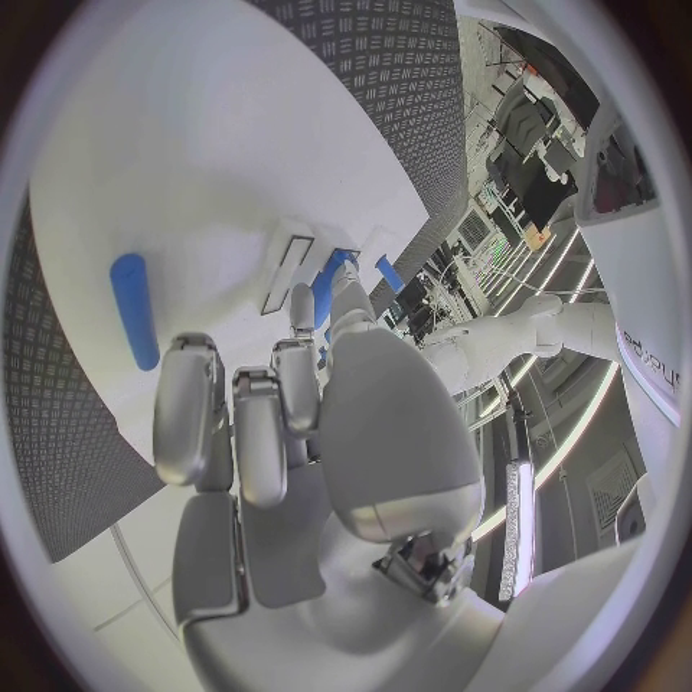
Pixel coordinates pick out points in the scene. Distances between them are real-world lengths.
distance between pixel (x=391, y=136) and pixel (x=205, y=294):
0.149 m
measured distance pixel (x=415, y=326) to pixel (x=242, y=326):
1.771 m
camera depth of pixel (x=242, y=326):
0.142 m
pixel (x=463, y=225) distance from pixel (x=234, y=351):
2.505 m
